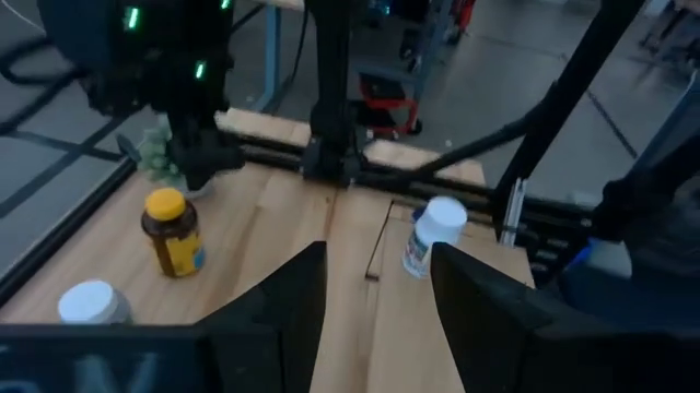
Operator: The spot at (160, 194) and the spot at (51, 210): which is further from the camera?
Robot: It would be the spot at (51, 210).
Operator: How far is the spot at (160, 194) from the spot at (567, 28)?
Robot: Close to 6.113 m.
Operator: Not the pixel distance, the real one: how far is the spot at (570, 301) from the spot at (535, 242)?
Robot: Around 0.381 m, point to point.
Operator: The spot at (570, 301) is how far from the camera?
Robot: Depth: 1.009 m.
Operator: please estimate depth for the spot at (500, 357)
Robot: About 0.069 m from the camera.
Operator: Please tell me the depth of the spot at (500, 33) as seen from the camera.
Robot: 4.406 m from the camera.
Operator: Estimate the camera's range to the spot at (567, 28).
Robot: Its depth is about 4.996 m.
